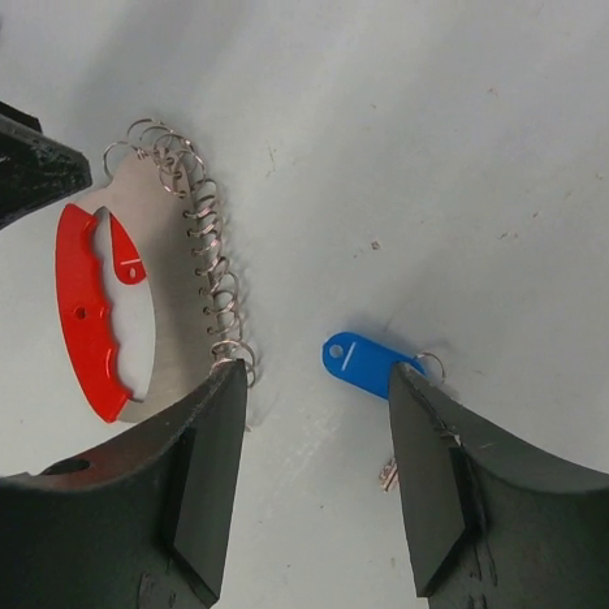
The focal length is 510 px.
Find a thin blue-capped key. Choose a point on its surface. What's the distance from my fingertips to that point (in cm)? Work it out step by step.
Where the fingertips would meet: pixel (316, 373), depth ≈ 14.9 cm
Thin blue-capped key: pixel (357, 361), depth ≈ 23.1 cm
Ahead = object depth - fingertip depth = 23.1 - 14.9 = 8.2 cm
Right of the fingertips ≈ 1.8 cm
Down from the fingertips ≈ 0.4 cm
Distance = √(ahead² + right² + down²) = √(8.2² + 1.8² + 0.4²) = 8.4 cm
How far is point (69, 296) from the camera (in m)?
0.27
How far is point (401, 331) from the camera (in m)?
0.23
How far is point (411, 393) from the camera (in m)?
0.12
